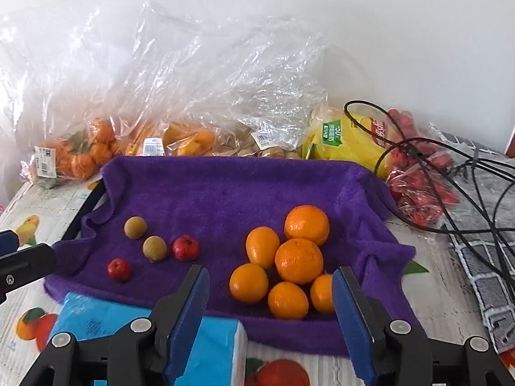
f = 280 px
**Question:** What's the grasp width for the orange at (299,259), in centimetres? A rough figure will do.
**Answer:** 4 cm

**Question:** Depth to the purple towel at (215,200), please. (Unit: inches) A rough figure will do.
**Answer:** 13 in

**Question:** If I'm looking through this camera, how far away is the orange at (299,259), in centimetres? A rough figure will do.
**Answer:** 23 cm

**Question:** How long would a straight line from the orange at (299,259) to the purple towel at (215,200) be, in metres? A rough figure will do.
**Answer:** 0.15 m

